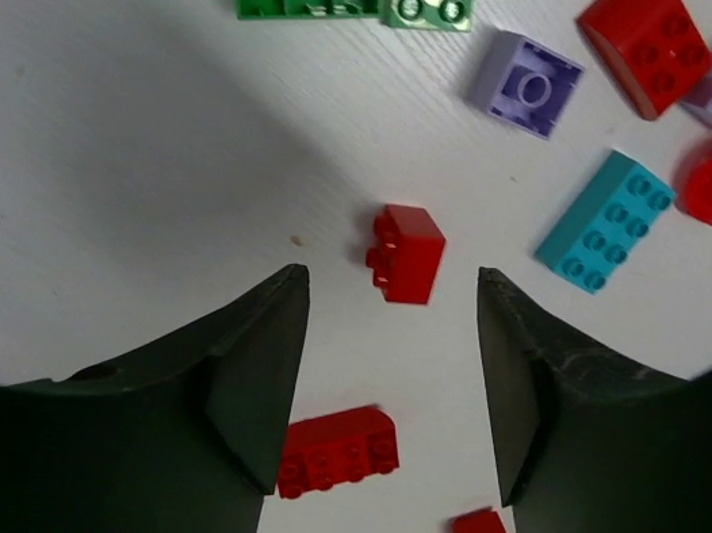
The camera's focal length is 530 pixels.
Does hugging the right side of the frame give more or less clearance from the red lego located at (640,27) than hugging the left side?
less
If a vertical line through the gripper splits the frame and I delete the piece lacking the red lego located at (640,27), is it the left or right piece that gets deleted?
left
